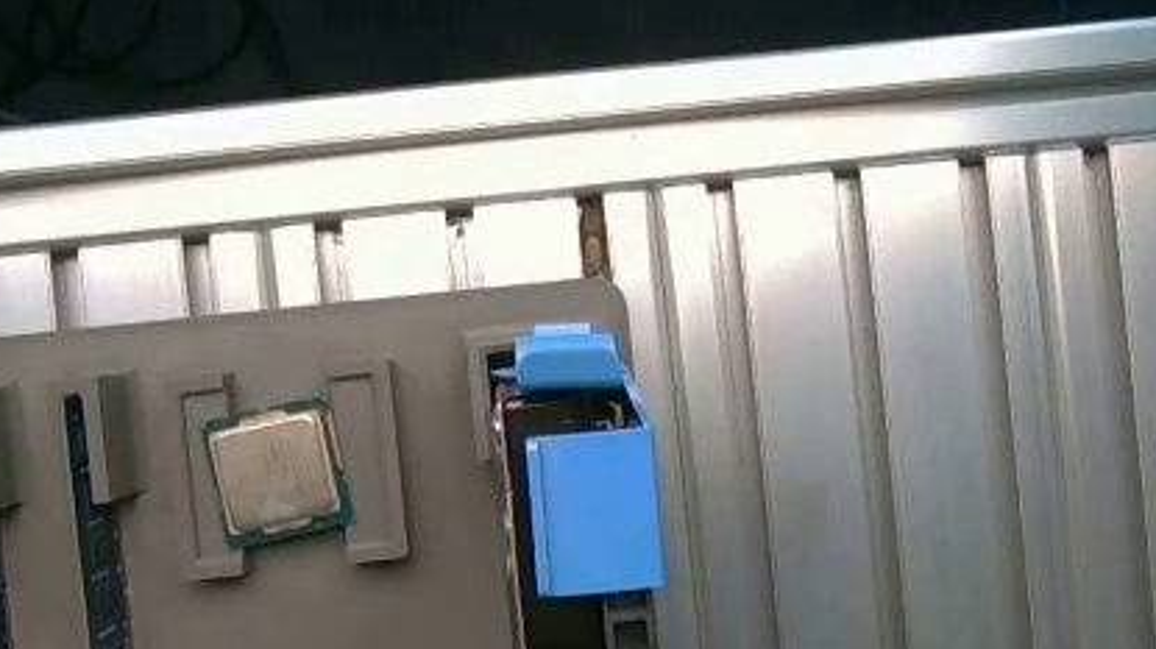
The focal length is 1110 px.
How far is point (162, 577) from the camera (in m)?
0.32
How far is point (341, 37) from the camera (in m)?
1.15
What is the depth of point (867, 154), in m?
0.34
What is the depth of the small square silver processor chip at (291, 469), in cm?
31.4
